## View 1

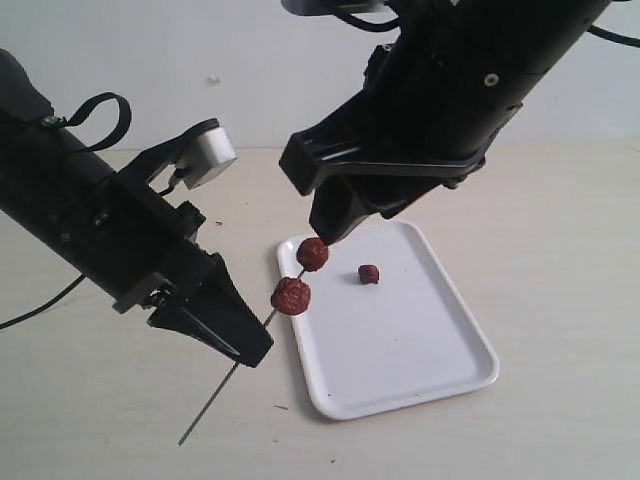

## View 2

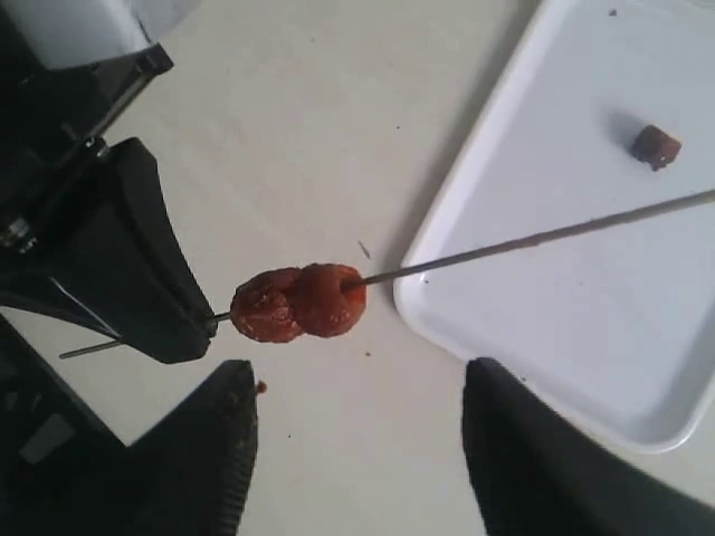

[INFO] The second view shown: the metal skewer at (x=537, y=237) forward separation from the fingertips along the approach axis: 0.235 m
